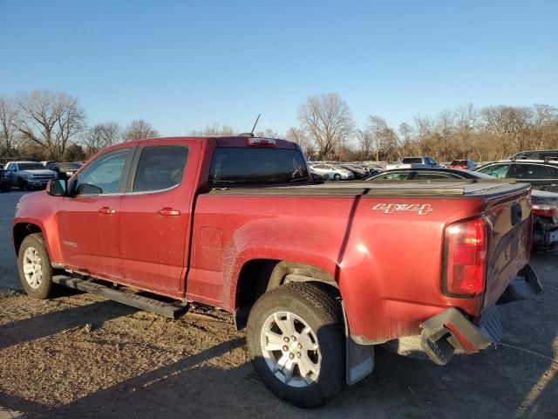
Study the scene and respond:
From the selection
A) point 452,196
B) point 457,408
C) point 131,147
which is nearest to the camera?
point 452,196

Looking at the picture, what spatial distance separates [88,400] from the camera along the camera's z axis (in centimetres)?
325

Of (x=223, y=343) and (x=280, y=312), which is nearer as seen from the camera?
(x=280, y=312)

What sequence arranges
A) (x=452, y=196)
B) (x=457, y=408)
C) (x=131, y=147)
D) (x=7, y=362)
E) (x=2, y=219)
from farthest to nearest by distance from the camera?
(x=2, y=219), (x=131, y=147), (x=7, y=362), (x=457, y=408), (x=452, y=196)

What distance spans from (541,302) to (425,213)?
3751 millimetres

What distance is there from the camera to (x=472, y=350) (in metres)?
2.59

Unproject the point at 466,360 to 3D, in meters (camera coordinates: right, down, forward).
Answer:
(1.63, 1.31, 3.85)

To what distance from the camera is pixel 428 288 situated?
8.35 ft

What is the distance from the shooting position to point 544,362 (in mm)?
3787

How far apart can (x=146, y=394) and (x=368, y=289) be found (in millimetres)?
1889

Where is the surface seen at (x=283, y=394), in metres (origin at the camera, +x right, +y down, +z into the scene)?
(0.03, 1.32, 3.16)

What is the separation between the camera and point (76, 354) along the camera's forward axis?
3986mm

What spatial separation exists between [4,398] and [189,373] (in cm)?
134

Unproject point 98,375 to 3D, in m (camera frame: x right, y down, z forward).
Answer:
(-1.47, 1.35, 3.61)

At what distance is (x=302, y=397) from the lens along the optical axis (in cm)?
306

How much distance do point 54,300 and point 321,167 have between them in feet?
135

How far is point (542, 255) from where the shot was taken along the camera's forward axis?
786 centimetres

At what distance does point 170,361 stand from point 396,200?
2.47 meters

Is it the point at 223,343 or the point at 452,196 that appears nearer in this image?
the point at 452,196

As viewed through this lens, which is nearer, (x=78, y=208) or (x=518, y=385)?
(x=518, y=385)

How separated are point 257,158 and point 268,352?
1.94 m

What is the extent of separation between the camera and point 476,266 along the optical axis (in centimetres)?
247

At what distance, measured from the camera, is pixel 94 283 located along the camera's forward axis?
194 inches
